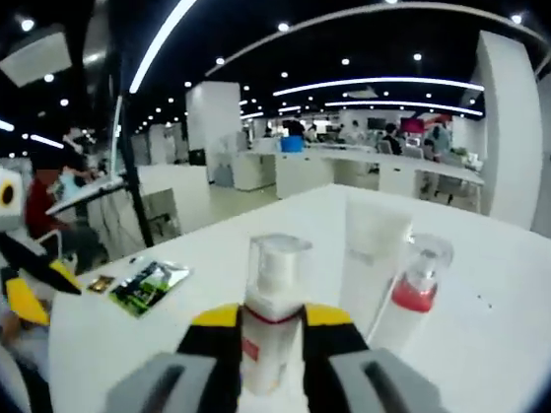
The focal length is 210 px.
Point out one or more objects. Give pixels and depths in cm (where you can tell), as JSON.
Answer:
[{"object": "green-and-black sachet", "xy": [148, 285], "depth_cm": 31.7}, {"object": "white tabletop", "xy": [508, 305]}, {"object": "upright clear-capped pump bottle", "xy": [271, 309]}, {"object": "small dark packet", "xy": [103, 285], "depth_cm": 29.8}, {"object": "tall white tube", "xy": [372, 266], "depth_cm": 14.3}]

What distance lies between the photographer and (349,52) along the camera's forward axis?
9.360ft

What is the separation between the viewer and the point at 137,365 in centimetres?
15.8

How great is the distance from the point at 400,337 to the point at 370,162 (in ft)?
7.240

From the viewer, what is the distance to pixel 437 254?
0.111 m

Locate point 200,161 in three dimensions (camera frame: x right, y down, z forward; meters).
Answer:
(-1.679, -1.031, 4.355)

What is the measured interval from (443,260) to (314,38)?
3744mm

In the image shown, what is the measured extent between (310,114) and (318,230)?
5859 mm

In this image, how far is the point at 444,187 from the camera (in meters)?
2.227

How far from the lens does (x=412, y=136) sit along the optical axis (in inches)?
140.29

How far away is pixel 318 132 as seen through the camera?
17.804 ft

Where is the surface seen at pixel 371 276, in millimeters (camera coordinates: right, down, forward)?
(76, 55, 144)

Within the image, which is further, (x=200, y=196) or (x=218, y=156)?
(x=218, y=156)

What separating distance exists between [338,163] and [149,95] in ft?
15.236

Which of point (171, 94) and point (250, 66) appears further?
point (171, 94)

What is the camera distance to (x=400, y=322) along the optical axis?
12.2 cm

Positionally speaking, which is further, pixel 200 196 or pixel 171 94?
pixel 171 94

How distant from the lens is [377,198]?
2.466ft
